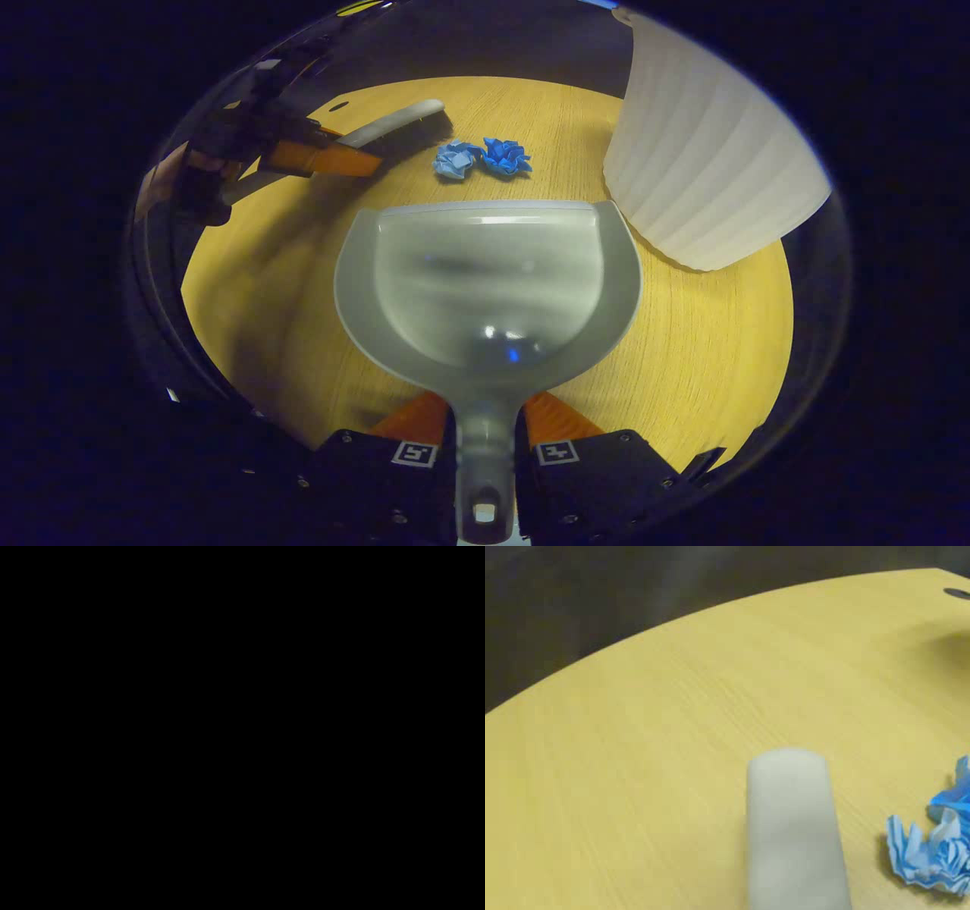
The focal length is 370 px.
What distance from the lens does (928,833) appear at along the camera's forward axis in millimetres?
170

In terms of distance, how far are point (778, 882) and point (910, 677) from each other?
0.835 feet

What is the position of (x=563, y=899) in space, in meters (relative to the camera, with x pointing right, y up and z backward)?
(-0.111, -0.112, -0.187)

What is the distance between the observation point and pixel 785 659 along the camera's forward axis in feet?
1.102

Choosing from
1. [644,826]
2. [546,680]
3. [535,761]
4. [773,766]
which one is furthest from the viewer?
[546,680]

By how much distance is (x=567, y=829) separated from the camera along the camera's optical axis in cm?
23.0

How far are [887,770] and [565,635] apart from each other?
0.403m

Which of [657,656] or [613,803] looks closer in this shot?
[613,803]

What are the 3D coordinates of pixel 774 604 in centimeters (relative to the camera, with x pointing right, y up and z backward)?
(5.2, 18.8, -45.1)

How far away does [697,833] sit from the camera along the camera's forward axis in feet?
0.678

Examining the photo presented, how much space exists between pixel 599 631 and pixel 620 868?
34.5cm

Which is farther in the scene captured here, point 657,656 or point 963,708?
point 657,656

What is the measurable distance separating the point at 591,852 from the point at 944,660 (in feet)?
1.168

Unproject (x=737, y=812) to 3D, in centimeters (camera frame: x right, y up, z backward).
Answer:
(0.5, -5.7, -21.2)

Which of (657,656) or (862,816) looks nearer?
(862,816)

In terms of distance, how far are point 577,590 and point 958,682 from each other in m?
0.424

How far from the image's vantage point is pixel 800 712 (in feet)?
0.891

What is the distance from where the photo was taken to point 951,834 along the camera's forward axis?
15.4 cm

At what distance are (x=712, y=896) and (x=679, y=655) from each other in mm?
285

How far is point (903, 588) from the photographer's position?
0.472 metres

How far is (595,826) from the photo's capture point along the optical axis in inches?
8.92

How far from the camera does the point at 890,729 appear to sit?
242mm

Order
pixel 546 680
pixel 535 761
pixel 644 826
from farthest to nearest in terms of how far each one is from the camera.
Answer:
pixel 546 680
pixel 535 761
pixel 644 826
